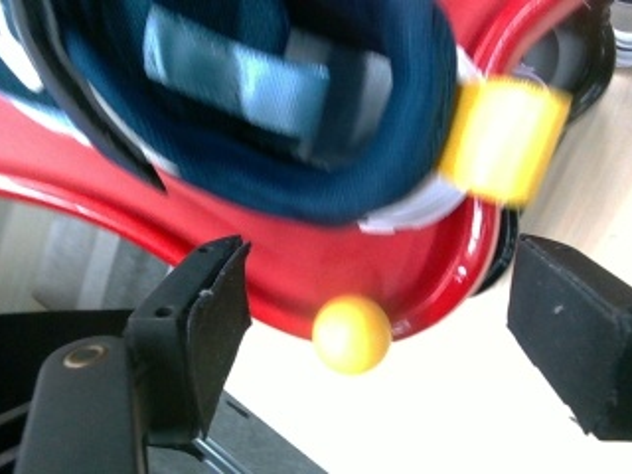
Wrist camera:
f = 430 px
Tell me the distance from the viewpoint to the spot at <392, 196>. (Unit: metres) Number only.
0.093

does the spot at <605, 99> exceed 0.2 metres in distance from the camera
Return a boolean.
True

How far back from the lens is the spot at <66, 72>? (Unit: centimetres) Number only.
10.2

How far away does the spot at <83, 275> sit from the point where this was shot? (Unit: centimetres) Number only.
144.4

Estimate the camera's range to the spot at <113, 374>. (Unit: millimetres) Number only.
62

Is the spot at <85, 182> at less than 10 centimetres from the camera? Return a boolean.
False

